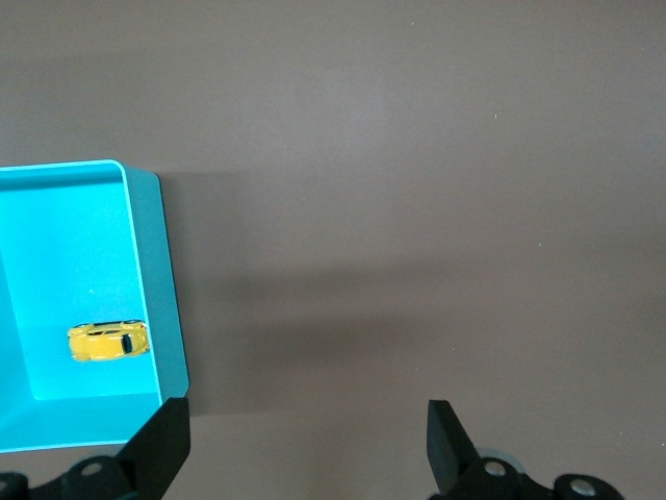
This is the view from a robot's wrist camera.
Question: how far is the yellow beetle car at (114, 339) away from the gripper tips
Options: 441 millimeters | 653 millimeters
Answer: 441 millimeters

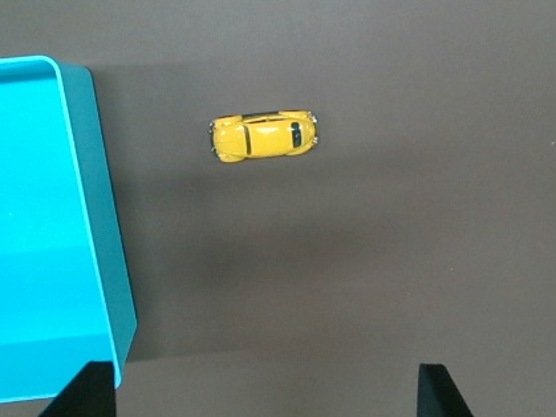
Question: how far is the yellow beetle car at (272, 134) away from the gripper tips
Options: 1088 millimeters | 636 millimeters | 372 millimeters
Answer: 372 millimeters

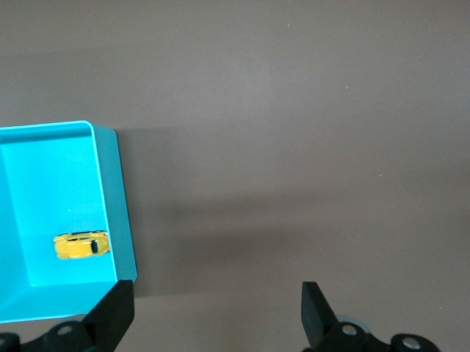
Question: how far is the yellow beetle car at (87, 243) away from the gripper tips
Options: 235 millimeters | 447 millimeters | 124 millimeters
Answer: 447 millimeters

